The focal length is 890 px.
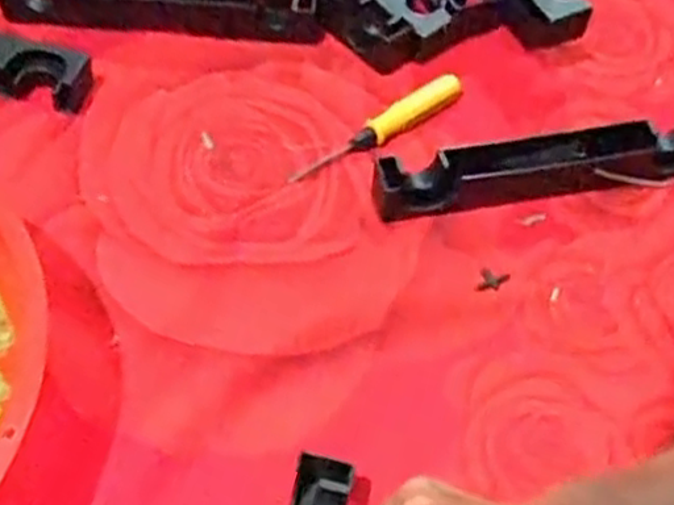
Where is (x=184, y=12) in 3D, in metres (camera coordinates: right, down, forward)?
(-0.096, -0.151, 0.554)

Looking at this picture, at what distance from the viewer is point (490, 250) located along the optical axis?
48.7 cm

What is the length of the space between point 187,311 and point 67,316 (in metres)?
0.059

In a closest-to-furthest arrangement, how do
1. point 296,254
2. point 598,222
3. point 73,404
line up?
point 73,404 → point 296,254 → point 598,222

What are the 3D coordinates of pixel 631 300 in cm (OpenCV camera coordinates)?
(15.4, 2.5, 47.1)

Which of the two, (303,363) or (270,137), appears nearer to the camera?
(303,363)

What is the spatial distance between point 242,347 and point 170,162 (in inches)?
5.60

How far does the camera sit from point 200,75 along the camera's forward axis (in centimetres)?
54.7

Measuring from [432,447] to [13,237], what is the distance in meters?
0.210

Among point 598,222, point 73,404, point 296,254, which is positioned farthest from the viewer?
point 598,222

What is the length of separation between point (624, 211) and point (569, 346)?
0.107 m

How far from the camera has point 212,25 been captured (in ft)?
1.844

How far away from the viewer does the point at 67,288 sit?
17.32 inches

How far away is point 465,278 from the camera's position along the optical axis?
0.466 meters

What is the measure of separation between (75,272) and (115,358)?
55 mm

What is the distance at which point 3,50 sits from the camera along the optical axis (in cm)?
51.5

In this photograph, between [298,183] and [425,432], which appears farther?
[298,183]

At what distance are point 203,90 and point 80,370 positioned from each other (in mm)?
204

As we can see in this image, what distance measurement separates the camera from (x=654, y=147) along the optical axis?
1.711 ft

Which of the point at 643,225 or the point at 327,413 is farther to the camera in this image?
the point at 643,225

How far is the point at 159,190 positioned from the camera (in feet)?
1.614

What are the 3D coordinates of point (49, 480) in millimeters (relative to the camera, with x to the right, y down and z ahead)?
(-127, 101, 386)

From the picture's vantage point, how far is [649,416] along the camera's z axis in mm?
434
